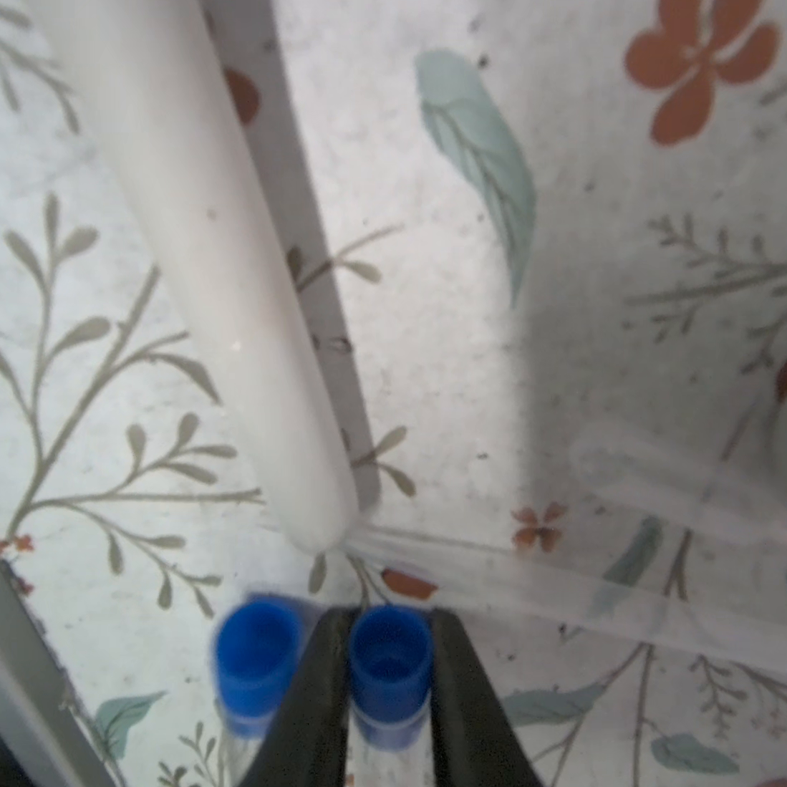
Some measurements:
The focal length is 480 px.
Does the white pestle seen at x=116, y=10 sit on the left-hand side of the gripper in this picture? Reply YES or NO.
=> YES.
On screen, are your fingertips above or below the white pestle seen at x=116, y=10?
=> Below.
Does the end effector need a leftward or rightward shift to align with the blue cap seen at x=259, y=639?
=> Left.
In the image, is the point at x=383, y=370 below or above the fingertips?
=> Above.
